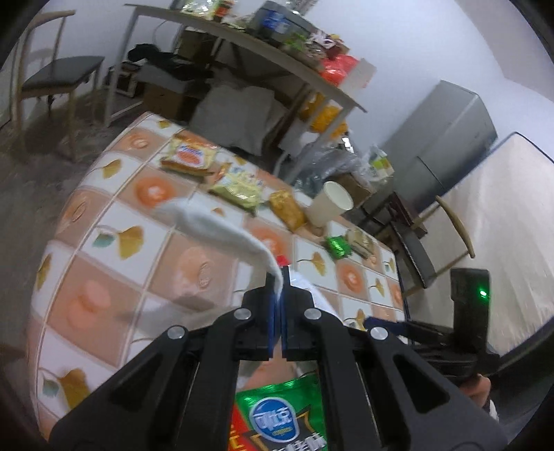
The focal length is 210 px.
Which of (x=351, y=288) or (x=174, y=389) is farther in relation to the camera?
(x=351, y=288)

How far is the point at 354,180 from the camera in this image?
1.48 meters

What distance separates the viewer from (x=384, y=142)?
79.08 inches

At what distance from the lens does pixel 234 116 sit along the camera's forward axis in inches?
47.26

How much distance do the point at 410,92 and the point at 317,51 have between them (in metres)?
1.53

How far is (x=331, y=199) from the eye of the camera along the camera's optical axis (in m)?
0.40

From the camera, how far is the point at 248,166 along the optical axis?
0.46m

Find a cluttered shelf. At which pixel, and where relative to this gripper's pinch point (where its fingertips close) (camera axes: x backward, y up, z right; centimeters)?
[259,40], offset (-42.2, 67.1, -6.4)

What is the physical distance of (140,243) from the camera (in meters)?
0.22

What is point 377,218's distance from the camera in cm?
162.1

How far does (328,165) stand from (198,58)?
1318 mm

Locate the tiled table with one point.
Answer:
(114, 271)

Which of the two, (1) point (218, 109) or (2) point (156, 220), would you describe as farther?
(1) point (218, 109)

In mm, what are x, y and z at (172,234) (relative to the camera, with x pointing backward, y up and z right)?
(-260, -19, -141)

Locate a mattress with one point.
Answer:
(502, 243)

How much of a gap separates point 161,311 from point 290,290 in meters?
0.17

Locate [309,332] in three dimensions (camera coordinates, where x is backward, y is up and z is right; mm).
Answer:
(-74, -44, 12)

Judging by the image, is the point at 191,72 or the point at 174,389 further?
the point at 191,72

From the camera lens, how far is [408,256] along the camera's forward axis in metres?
0.91

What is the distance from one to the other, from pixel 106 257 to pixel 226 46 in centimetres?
194.1

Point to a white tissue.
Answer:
(215, 227)
